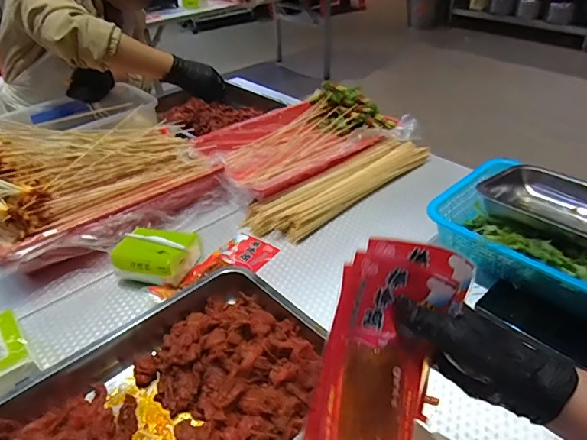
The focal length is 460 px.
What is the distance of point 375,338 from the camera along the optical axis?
36.6cm

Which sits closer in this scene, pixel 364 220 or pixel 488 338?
pixel 488 338

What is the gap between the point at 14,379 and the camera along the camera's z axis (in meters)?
0.526

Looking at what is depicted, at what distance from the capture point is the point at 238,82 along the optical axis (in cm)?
135.5

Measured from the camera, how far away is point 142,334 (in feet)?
1.945

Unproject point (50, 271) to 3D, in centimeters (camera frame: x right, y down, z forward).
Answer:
(-38.7, 8.2, 72.5)

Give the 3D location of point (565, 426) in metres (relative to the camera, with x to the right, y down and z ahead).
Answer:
(0.206, 0.157, 0.345)

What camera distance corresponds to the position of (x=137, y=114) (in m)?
1.028

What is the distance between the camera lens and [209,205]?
823 millimetres

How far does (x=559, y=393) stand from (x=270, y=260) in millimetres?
445

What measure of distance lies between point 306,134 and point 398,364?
669 mm

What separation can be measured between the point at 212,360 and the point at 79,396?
0.161 metres

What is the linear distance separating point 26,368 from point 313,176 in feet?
1.708

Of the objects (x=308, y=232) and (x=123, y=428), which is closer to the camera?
(x=123, y=428)

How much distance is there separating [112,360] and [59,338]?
0.096 metres

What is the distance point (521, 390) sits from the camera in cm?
34.6

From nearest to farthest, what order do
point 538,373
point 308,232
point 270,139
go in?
point 538,373 → point 308,232 → point 270,139

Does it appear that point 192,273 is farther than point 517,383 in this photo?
Yes

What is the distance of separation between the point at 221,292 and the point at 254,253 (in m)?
0.110

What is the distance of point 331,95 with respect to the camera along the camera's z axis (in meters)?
1.028

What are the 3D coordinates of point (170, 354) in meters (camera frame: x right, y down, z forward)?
(-0.141, 0.155, 0.524)

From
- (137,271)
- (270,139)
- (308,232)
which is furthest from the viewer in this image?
(270,139)

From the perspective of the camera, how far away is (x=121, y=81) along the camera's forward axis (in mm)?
1147
